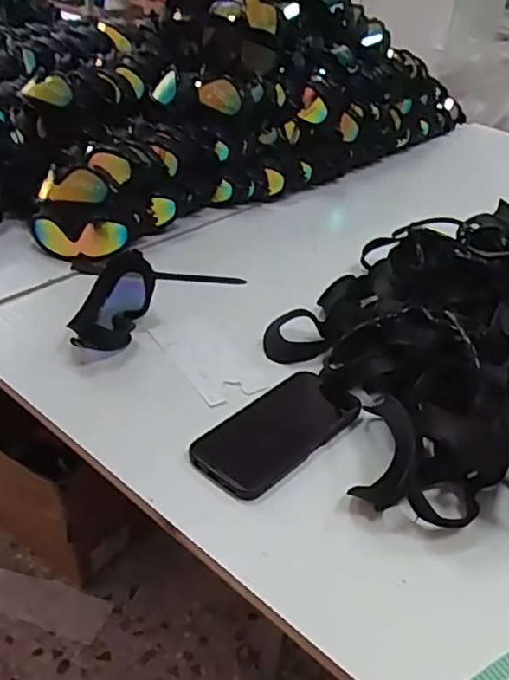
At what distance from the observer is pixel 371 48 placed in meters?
1.085

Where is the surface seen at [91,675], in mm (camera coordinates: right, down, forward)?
(-305, 624, 1085)

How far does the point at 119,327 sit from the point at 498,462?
40.2 centimetres

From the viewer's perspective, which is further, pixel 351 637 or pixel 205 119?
pixel 205 119

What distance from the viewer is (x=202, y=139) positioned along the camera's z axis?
90.7 cm

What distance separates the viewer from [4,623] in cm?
115.1

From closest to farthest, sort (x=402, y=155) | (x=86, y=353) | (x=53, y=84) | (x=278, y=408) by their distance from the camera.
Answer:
(x=278, y=408), (x=86, y=353), (x=53, y=84), (x=402, y=155)

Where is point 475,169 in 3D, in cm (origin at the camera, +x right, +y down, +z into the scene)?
(41.6, -31.7, 119.5)

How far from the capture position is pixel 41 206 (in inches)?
31.22

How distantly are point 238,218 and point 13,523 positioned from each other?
82.8cm

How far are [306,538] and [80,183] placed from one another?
0.530 metres

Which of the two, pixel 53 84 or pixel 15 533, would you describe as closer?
pixel 53 84

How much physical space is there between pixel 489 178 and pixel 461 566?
90.5 cm

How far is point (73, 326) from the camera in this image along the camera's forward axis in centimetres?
65.1

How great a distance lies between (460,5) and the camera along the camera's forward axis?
84.02 inches

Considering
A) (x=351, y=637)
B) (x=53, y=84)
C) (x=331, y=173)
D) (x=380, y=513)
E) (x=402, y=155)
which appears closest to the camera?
(x=351, y=637)

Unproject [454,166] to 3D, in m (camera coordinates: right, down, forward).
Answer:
(0.378, -0.323, 1.200)

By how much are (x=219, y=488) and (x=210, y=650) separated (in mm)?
803

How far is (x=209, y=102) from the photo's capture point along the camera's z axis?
2.993 feet

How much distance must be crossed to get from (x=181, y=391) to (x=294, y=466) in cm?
14.0

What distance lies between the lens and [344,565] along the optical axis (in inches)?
17.76

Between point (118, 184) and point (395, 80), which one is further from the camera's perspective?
point (395, 80)

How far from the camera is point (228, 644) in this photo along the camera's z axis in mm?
1146
